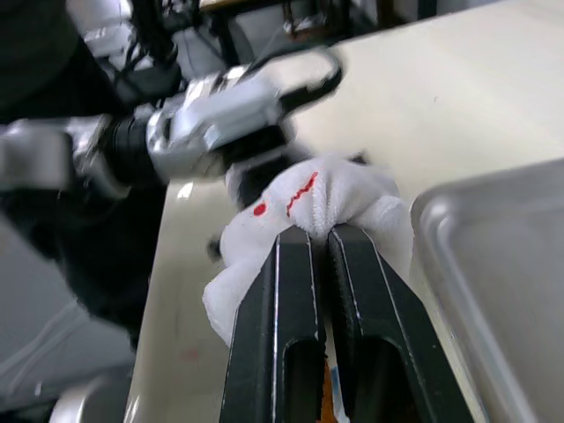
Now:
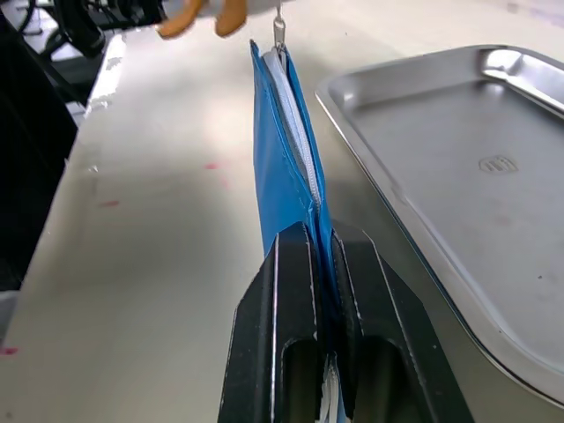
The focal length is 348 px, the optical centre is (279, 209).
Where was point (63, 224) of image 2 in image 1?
[149, 373]
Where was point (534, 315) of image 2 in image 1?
out of view
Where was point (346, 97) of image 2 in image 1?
[442, 220]
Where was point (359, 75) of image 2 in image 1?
[456, 193]
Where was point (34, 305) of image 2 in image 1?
out of view
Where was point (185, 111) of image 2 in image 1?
hidden
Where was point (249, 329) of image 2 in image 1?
on the gripper
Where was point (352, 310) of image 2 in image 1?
on the gripper
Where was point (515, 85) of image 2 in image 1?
out of view
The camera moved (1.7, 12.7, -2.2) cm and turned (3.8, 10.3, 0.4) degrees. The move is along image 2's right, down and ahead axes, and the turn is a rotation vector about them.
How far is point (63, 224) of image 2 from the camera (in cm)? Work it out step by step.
Match in image 1: (149, 373)
Lens distortion: small
Corrected for the turn = (149, 373) rotated by (-3.8, -10.3, -0.4) degrees = (66, 420)
Disparity in y = 420 − 224 = 196 px
Pixels from centre = 420 − 209 = 211 px
Depth = (focal length × move down − pixels from centre × move ahead) ÷ disparity = (348 × 12.7 − 211 × (-2.2)) ÷ 196 = (4419.6 − (-464.2)) ÷ 196 = 4883.8 ÷ 196 = 24.9 cm
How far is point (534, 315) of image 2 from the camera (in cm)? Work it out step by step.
Match in image 1: out of view, so can't triangulate
Estimated depth ≈ 15.3 cm
